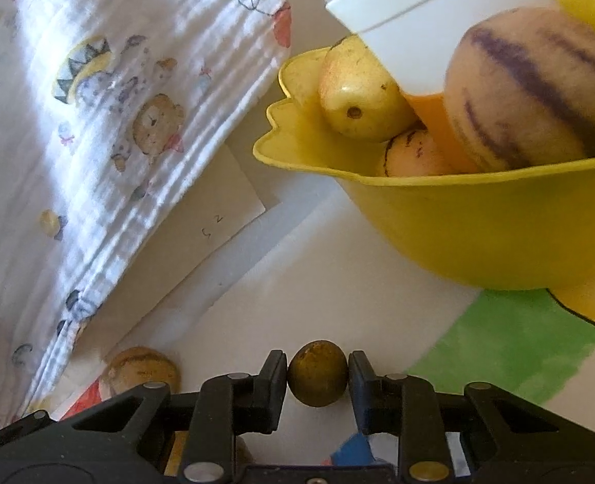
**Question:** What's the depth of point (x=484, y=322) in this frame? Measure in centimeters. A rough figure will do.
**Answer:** roughly 16 cm

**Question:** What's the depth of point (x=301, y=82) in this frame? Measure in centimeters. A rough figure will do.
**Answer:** roughly 20 cm

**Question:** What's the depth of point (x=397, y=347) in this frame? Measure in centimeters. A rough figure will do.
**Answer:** roughly 17 cm

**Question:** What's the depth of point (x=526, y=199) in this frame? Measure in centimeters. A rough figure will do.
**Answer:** roughly 8 cm

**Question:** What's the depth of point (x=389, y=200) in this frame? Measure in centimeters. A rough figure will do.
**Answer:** roughly 11 cm

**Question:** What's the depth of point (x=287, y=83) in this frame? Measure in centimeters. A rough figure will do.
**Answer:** roughly 20 cm

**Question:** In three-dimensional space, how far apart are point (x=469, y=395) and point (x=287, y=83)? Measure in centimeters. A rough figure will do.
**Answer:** roughly 18 cm

